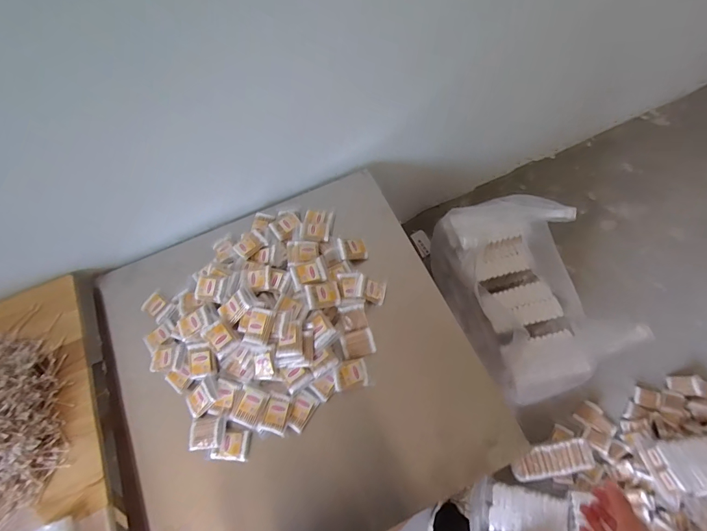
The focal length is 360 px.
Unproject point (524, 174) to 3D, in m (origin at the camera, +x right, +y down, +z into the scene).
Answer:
(0.767, -0.405, 1.615)

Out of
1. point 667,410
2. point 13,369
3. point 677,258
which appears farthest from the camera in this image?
point 677,258

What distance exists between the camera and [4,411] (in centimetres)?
70.5

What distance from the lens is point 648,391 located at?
3.843 feet

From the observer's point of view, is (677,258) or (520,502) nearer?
(520,502)

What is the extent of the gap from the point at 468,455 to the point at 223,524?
53.5 cm

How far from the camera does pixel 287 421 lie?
0.75 meters

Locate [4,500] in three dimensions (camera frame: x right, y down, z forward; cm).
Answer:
(-66.9, 45.2, 69.9)

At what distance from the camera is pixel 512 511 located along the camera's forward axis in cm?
100.8

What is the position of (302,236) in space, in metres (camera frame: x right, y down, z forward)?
(-0.127, -0.072, 0.906)

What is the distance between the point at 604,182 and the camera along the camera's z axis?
1.53 meters

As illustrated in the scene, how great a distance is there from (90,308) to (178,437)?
40.7cm

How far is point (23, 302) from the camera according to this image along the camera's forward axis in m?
0.87

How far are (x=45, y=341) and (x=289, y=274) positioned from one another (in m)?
0.59

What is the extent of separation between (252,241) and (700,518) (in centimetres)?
140.4

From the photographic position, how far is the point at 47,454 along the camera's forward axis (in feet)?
2.41

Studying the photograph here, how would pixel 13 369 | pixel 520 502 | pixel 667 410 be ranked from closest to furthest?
1. pixel 13 369
2. pixel 520 502
3. pixel 667 410

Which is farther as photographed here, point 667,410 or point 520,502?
point 667,410

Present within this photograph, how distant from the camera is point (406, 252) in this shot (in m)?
0.91

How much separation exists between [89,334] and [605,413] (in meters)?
1.50

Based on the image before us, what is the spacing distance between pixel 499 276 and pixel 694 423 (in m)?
0.78

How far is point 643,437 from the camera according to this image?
1086 mm

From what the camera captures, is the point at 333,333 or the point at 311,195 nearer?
the point at 333,333
